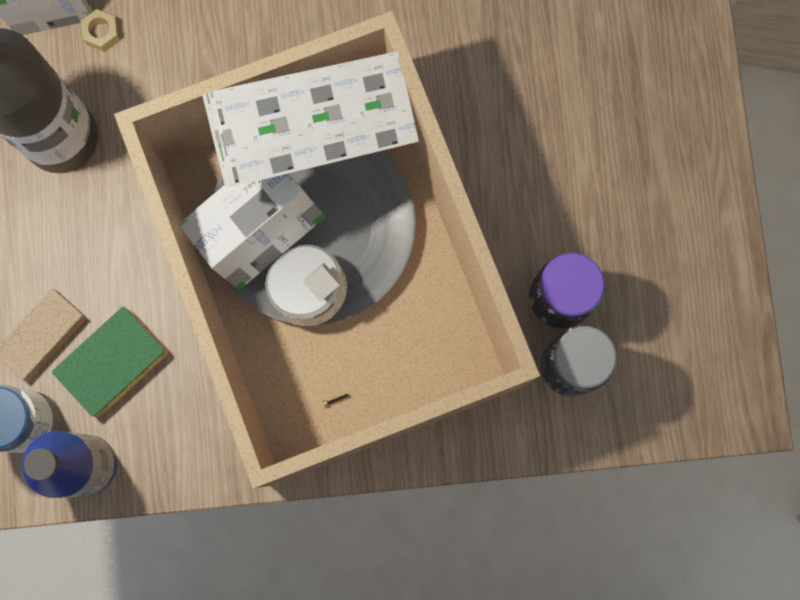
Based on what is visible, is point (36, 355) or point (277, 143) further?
point (36, 355)

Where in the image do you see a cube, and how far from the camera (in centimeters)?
(321,281), 130.8 centimeters

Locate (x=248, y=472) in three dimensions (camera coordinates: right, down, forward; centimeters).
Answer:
(-14.7, 16.7, 120.8)

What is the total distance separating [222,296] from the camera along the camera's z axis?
4.592 ft

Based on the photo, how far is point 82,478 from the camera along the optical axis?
124.5cm

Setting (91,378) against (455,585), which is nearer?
(91,378)

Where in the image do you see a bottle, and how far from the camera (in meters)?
(68, 464), 1.225 meters

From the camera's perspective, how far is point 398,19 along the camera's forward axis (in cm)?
144.7

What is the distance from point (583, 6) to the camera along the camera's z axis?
1450 mm

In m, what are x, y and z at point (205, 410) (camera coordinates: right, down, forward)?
(-0.216, 0.123, 1.385)

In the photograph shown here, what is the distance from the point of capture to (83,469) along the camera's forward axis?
4.079ft

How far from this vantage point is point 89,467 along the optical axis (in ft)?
4.11

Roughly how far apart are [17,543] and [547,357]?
1107mm

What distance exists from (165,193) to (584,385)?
482 millimetres

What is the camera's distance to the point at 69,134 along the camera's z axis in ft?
4.36

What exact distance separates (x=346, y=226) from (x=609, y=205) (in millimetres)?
300

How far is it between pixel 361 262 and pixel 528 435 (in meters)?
0.27

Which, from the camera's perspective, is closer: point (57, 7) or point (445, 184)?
point (445, 184)

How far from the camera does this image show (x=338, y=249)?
140.3 centimetres
